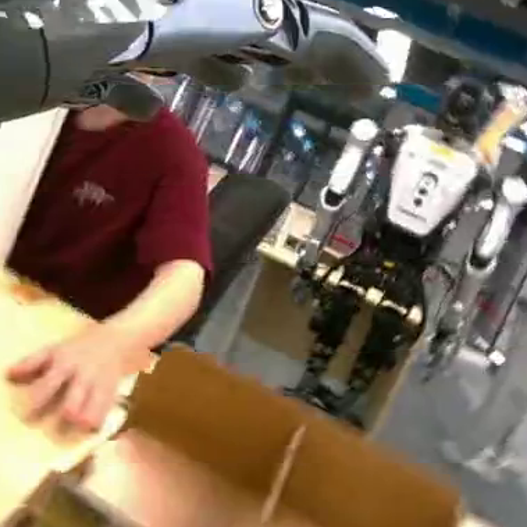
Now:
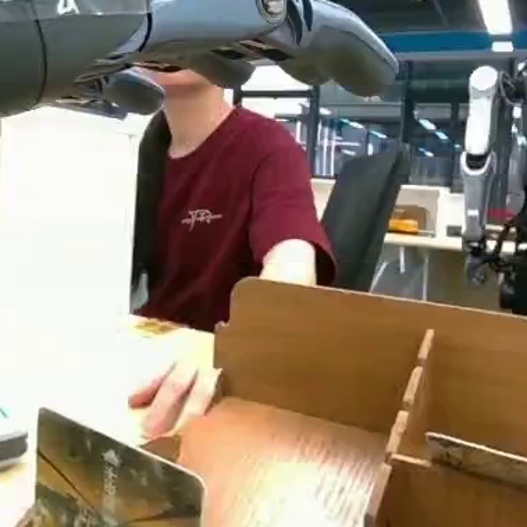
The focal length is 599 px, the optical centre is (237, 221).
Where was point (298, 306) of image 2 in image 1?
[210, 383]
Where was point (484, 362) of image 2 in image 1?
[326, 462]
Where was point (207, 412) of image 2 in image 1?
[115, 437]
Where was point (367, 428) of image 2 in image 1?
[237, 484]
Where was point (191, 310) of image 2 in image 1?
[57, 274]
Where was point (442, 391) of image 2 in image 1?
[292, 472]
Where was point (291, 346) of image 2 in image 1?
[194, 409]
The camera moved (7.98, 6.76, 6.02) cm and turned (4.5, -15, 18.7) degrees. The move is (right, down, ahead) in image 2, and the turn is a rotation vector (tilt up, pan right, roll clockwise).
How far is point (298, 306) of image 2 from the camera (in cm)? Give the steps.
Match in image 1: (210, 383)
Lens distortion: small
Without the rotation = (210, 383) rotated by (-4.5, 15, -18.7) degrees = (433, 414)
Parallax in x = 433 − 298 = 135 px
Pixels from centre = 433 − 237 = 196 px
Depth = (focal length × move right − pixels from centre × move ahead) / parallax = (599 × 7.98 − 196 × 6.02) / 135 = (4780.02 − 1179.92) / 135 = 3600.1 / 135 = 26.7 cm
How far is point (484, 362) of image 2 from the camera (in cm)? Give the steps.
Match in image 1: (326, 462)
Lens distortion: small
Without the rotation = (326, 462) rotated by (-4.5, 15, -18.7) degrees = (595, 470)
Parallax in x = 595 − 484 = 111 px
Pixels from centre = 595 − 237 = 358 px
Depth = (focal length × move right − pixels from centre × move ahead) / parallax = (599 × 7.98 − 358 × 6.02) / 111 = (4780.02 − 2155.16) / 111 = 2624.86 / 111 = 23.6 cm
